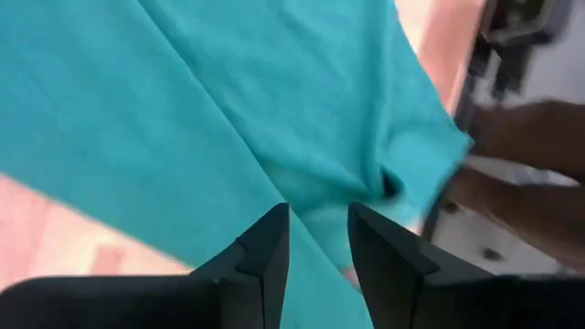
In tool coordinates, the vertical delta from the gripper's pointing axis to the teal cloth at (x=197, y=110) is 1.1 inches up.
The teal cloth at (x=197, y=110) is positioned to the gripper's left.
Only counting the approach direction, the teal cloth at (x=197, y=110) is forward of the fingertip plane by 3.1 inches.
